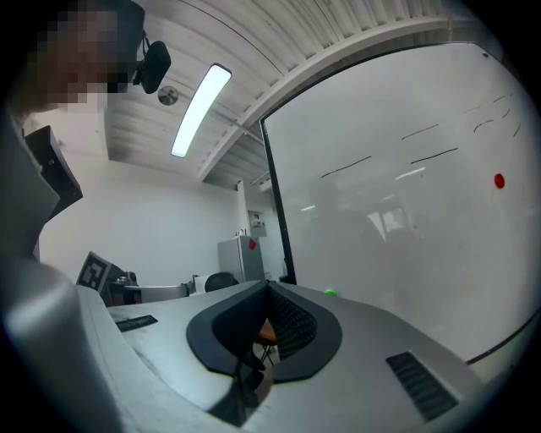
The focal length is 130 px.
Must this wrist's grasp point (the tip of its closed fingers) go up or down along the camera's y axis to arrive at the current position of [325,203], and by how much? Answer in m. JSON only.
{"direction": "up", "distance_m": 0.082}

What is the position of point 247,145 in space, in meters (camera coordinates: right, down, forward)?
(-0.436, -1.388, 2.347)

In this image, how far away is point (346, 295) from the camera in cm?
24.1

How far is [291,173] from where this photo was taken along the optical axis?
0.39m

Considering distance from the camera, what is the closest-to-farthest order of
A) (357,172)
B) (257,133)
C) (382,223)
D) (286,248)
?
(382,223) → (357,172) → (286,248) → (257,133)

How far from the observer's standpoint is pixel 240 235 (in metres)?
2.14

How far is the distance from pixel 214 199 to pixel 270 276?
2326 mm

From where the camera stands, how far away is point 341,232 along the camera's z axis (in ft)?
0.91

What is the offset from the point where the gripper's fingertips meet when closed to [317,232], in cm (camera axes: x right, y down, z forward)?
(13.0, -0.9, 20.7)

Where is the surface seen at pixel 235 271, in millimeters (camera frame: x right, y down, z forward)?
(-580, 983, 2057)

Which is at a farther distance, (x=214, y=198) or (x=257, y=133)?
(x=214, y=198)

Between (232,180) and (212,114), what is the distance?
190.4 cm

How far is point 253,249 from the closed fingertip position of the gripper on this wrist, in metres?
2.26

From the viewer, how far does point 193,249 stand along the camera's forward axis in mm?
2198

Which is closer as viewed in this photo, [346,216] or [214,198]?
[346,216]

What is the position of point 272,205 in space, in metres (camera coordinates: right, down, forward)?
(0.107, -0.275, 3.979)

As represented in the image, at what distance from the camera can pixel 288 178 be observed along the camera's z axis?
1.283 feet

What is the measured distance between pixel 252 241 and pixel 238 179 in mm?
1888

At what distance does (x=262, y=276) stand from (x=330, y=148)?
7.865 ft

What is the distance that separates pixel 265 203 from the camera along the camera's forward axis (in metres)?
3.74

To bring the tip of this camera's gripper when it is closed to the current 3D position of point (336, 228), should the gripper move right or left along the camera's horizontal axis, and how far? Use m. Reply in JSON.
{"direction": "right", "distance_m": 0.169}

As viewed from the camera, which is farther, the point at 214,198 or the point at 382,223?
the point at 214,198

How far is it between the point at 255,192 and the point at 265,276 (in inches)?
88.22

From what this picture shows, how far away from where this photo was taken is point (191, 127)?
1.23 meters

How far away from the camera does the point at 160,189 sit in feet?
6.79

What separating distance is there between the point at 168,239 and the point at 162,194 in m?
0.92

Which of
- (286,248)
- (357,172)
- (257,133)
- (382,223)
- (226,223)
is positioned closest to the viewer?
(382,223)
